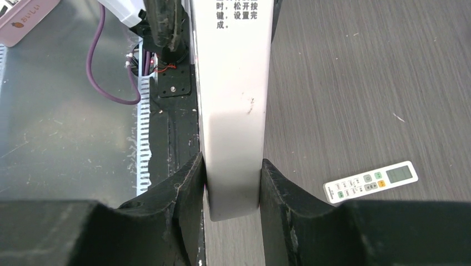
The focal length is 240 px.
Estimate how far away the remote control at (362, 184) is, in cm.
39.6
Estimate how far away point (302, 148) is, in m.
0.44
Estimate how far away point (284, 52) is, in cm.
49.1
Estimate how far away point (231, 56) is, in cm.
9.2
